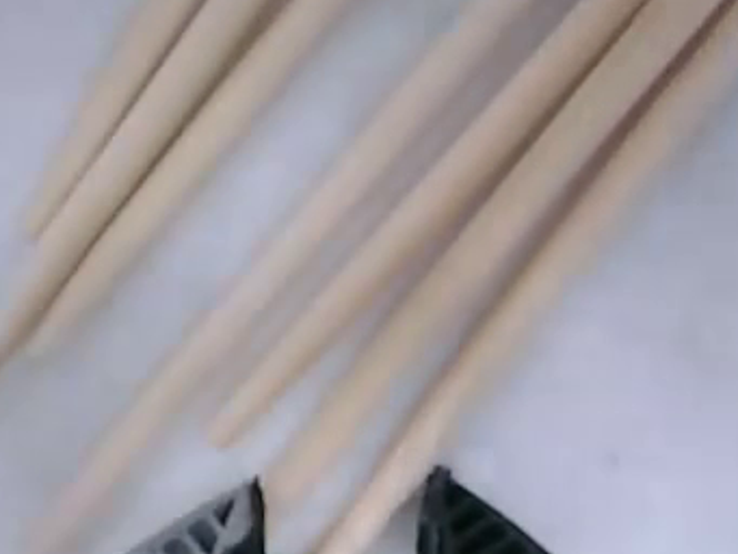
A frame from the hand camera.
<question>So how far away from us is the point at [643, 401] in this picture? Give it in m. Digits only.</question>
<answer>0.130</answer>
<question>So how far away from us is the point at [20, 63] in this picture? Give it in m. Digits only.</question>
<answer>0.144</answer>
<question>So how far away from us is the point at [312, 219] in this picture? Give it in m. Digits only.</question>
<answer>0.135</answer>
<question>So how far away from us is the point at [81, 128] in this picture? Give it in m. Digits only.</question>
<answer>0.141</answer>
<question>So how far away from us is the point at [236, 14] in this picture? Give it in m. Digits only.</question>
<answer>0.132</answer>
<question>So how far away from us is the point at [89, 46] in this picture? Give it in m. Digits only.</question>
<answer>0.141</answer>
